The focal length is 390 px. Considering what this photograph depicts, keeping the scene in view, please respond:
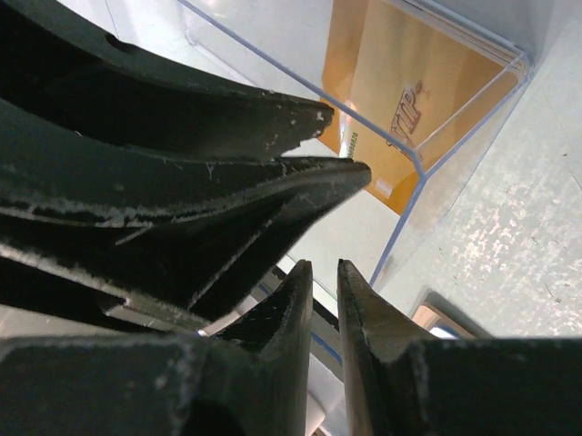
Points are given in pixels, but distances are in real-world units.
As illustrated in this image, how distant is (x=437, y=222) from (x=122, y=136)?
13.8cm

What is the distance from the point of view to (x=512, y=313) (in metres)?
0.180

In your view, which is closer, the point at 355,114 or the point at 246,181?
the point at 246,181

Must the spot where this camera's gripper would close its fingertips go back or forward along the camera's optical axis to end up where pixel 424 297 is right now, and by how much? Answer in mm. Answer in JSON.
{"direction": "forward", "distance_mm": 80}

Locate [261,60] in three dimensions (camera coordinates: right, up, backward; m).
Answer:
(-0.015, 0.084, -0.210)

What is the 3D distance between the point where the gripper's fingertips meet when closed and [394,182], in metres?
0.058

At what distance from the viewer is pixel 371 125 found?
0.156m

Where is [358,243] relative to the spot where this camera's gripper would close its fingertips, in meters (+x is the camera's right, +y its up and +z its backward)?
(0.031, 0.001, -0.100)

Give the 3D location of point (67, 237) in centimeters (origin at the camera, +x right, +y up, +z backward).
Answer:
(-4.3, -0.4, -7.9)

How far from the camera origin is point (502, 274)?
0.558 feet

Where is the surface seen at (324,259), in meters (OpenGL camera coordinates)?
(0.026, -0.032, -0.303)

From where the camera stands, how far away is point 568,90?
0.107m

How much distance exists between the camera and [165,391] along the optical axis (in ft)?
0.105

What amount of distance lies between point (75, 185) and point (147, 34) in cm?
27.0

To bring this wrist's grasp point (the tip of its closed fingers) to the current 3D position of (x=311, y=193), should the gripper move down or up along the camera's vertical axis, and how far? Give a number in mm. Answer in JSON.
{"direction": "up", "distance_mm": 26}

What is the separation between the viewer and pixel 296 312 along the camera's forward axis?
0.091 meters

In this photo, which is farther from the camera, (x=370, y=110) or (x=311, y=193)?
(x=370, y=110)

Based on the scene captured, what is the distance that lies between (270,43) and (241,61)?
3.4 centimetres

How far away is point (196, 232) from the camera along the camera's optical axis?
0.374ft

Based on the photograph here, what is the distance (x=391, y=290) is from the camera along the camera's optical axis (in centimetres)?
25.3

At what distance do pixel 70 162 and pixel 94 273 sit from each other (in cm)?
2.5

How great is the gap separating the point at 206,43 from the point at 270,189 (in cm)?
16.9

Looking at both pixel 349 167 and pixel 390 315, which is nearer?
pixel 390 315

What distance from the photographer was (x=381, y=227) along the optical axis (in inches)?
8.60

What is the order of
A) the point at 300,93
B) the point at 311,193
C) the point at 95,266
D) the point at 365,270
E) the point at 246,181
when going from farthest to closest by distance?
the point at 365,270 → the point at 300,93 → the point at 311,193 → the point at 246,181 → the point at 95,266

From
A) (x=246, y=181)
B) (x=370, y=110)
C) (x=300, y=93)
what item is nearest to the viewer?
(x=246, y=181)

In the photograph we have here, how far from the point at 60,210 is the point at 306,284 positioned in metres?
0.067
